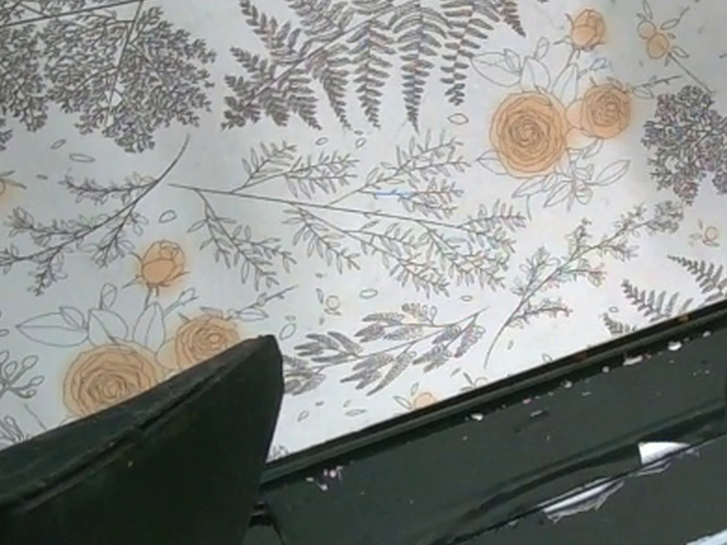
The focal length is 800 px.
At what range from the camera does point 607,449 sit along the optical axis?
0.408 metres

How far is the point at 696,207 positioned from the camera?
39.4cm

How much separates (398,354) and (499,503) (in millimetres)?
97

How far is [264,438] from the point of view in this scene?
5.90 inches

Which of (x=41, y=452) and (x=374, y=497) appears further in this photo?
(x=374, y=497)

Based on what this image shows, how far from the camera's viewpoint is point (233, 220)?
0.357 m

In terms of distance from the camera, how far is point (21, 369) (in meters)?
0.354

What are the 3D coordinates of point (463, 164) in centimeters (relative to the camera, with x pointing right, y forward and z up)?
(4.7, 37.0, 5.0)

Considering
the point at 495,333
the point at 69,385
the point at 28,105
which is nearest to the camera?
the point at 28,105

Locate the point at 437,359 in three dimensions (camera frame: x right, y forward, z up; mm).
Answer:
(37, 384, -42)

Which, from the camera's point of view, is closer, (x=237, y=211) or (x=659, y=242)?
(x=237, y=211)

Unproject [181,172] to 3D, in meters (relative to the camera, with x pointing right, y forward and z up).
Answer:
(-0.073, 0.351, 0.042)

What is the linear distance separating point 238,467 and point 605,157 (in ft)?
0.966

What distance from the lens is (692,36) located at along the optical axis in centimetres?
37.8

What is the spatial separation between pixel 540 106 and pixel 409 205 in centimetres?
7.8

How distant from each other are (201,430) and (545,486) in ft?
1.048

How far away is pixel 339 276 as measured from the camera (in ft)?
1.213

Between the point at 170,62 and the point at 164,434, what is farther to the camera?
the point at 170,62

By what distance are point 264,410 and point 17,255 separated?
0.753 ft

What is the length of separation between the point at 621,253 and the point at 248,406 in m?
0.292

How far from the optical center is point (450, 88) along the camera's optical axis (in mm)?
363

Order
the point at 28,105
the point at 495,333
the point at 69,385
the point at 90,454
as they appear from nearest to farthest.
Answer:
the point at 90,454
the point at 28,105
the point at 69,385
the point at 495,333

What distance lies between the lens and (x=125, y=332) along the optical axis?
35.8cm
